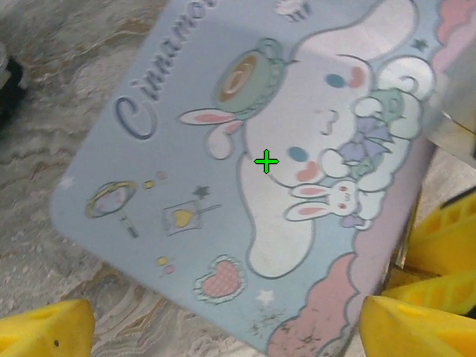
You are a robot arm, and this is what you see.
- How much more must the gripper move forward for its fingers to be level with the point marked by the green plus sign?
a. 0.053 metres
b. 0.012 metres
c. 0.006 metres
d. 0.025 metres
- a
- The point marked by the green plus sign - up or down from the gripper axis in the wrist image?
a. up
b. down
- a
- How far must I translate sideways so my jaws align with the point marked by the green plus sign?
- right by 0.016 metres
